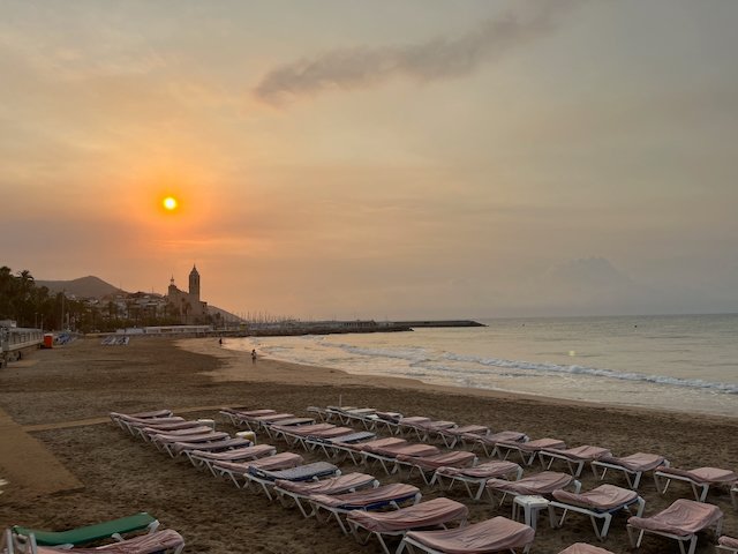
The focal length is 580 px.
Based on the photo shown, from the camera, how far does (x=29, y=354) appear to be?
3909 centimetres

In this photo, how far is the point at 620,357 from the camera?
146 ft

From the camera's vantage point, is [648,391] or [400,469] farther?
[648,391]

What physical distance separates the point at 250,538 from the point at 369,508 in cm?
130

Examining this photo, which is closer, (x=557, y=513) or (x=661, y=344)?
(x=557, y=513)

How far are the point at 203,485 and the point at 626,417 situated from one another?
11.4m

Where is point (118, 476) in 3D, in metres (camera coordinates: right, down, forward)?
(-3.68, 2.92, 8.48)

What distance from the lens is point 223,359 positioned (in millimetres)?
39438

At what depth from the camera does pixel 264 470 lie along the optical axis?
7.56m

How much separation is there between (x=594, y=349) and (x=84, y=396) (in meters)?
48.6

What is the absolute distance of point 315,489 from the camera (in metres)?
6.67

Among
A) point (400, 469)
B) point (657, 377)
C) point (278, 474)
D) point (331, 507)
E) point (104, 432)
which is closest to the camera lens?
point (331, 507)

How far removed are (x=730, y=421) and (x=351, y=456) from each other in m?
11.0

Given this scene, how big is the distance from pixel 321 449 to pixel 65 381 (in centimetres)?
1595

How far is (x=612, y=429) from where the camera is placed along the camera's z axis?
13.0 meters

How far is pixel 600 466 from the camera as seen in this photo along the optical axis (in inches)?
356

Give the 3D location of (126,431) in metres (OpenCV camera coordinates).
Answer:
(-4.83, 3.07, 11.51)

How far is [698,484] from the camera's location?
7.46m

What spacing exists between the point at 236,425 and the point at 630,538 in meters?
8.46

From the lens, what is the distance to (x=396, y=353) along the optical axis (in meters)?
51.1

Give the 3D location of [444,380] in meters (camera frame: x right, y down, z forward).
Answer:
(3.58, 4.89, 27.38)

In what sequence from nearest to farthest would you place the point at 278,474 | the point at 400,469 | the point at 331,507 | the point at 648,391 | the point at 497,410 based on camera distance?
the point at 331,507, the point at 278,474, the point at 400,469, the point at 497,410, the point at 648,391

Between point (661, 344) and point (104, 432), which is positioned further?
point (661, 344)
